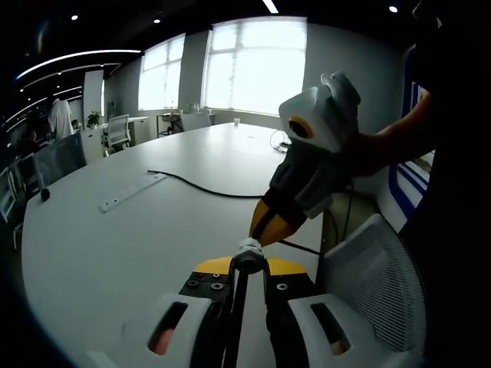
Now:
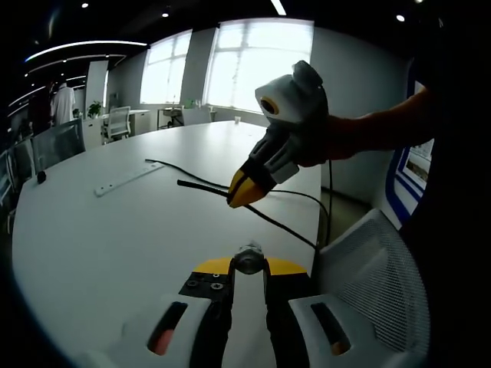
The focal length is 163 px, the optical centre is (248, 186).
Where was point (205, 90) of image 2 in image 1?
[202, 93]
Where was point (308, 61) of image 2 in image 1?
[304, 58]
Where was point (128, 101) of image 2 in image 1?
[126, 109]
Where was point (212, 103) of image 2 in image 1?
[210, 106]
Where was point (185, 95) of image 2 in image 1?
[183, 99]
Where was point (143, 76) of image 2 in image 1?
[140, 83]
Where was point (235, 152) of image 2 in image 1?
[237, 156]
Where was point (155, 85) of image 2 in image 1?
[152, 91]
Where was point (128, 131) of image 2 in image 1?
[128, 139]
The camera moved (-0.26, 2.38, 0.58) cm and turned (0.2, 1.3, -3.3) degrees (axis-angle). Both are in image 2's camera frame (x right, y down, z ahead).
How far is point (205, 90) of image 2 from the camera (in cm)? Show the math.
In image 1: (202, 93)
Lens distortion: too large to triangulate
Estimated depth ~ 261.9 cm
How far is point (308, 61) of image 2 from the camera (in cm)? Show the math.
In image 1: (304, 58)
Lens distortion: too large to triangulate
Estimated depth ~ 178.1 cm
